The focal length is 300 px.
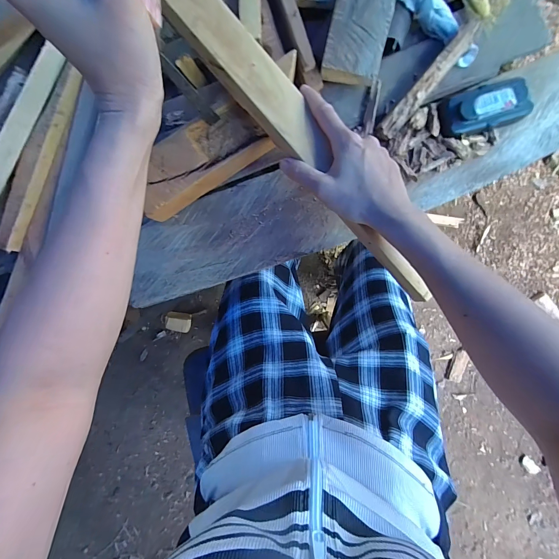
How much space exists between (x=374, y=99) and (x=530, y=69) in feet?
0.659

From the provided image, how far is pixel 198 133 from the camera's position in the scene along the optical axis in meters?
0.345

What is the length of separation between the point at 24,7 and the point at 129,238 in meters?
0.136

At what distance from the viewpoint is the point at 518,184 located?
1025 millimetres

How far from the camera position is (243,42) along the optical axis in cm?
29.7

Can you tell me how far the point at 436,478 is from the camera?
0.338 metres

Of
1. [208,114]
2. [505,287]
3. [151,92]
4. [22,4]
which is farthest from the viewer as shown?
[208,114]

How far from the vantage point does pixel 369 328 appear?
18.40 inches

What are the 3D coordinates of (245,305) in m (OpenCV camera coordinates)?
(-0.055, 0.041, 0.475)

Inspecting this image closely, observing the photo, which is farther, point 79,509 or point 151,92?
point 79,509

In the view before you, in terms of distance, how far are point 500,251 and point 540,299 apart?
20.4cm

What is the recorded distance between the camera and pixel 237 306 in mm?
476

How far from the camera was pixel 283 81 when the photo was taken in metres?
0.305

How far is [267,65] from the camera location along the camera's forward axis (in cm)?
30.3

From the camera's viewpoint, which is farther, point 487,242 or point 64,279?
point 487,242

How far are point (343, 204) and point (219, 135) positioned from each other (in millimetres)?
173

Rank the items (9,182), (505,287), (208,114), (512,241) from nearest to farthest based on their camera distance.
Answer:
(505,287) → (208,114) → (9,182) → (512,241)

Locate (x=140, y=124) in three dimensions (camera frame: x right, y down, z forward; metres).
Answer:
(-0.095, -0.107, 0.205)

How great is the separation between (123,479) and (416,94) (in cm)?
139.5

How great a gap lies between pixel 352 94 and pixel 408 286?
0.249m

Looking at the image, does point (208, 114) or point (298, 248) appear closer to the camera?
point (208, 114)

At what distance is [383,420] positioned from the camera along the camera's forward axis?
353mm

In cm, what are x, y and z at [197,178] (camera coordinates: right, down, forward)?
(-9.2, -11.4, 33.6)
